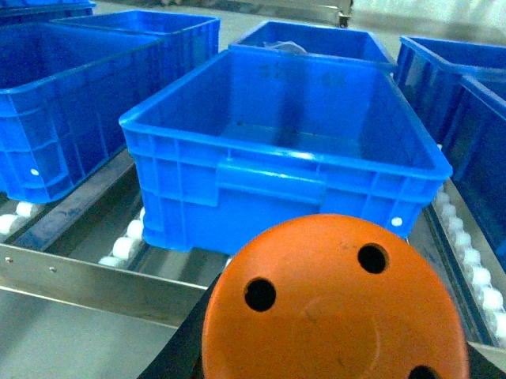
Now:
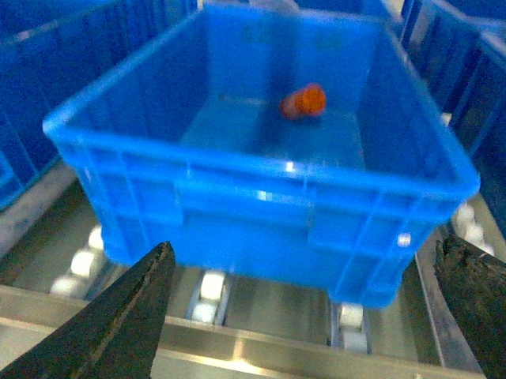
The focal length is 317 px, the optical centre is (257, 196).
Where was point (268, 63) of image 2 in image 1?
[282, 96]
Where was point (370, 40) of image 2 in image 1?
[369, 79]
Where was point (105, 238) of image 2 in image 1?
[146, 224]
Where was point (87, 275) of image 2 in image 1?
[126, 257]
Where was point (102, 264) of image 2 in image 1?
[137, 251]
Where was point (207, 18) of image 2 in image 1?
[233, 56]
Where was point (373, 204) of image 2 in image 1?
[371, 184]
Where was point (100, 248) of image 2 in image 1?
[137, 237]
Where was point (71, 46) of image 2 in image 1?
[120, 76]
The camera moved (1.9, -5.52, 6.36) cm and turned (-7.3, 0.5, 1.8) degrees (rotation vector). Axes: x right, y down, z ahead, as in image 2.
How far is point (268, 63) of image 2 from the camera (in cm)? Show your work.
Match in image 1: (282, 96)
Lens distortion: small
Corrected for the turn = (282, 96) rotated by (7.3, -0.5, -1.8) degrees = (276, 49)
Disparity in y = 49 - 63 = -14 px
Pixels from centre = 49 - 196 = -147 px
Depth = (focal length * move down - pixels from centre * move ahead) / disparity = (317 * (-5.52) - (-147) * 6.36) / (-14) = (-1749.84 - (-934.92)) / (-14) = -814.92 / (-14) = 58.2 cm
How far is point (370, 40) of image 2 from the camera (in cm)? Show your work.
Match in image 1: (369, 79)
Lens distortion: small
Corrected for the turn = (369, 79) rotated by (7.3, -0.5, -1.8) degrees = (368, 27)
Disparity in y = 27 - 40 = -13 px
Pixels from centre = 27 - 196 = -169 px
Depth = (focal length * move down - pixels from centre * move ahead) / disparity = (317 * (-5.52) - (-169) * 6.36) / (-13) = (-1749.84 - (-1074.84)) / (-13) = -675 / (-13) = 51.9 cm
